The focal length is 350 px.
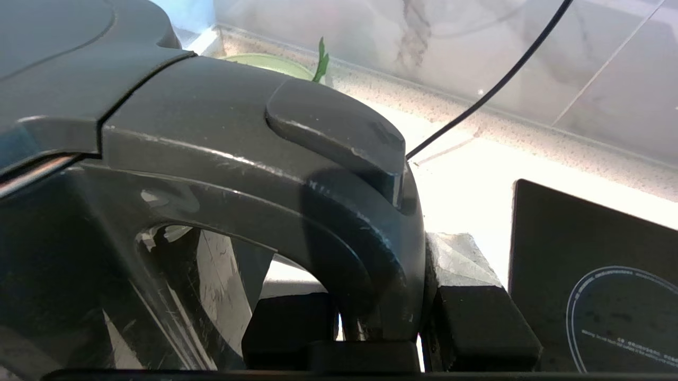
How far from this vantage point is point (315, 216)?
0.067 m

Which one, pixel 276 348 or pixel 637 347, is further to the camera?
pixel 637 347

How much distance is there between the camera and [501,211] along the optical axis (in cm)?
42.7

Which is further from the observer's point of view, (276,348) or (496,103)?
(496,103)

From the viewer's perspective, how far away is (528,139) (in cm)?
47.3

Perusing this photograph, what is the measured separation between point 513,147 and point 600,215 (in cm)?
13.6

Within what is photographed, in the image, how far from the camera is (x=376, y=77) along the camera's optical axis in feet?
1.586

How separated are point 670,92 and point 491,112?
0.184 metres

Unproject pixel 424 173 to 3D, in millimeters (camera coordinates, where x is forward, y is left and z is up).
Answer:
(451, -112, 27)

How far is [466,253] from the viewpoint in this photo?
9.4cm

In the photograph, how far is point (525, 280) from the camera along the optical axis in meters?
0.379

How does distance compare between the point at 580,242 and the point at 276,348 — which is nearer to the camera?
the point at 276,348

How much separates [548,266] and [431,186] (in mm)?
162

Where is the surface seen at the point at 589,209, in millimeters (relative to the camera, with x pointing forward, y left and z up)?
(434, -320, -20)

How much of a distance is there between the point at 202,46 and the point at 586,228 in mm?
563

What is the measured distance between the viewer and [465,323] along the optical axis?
0.073 metres

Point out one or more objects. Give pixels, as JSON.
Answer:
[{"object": "smooth grey lid", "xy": [48, 53]}]

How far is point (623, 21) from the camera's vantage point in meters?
0.342
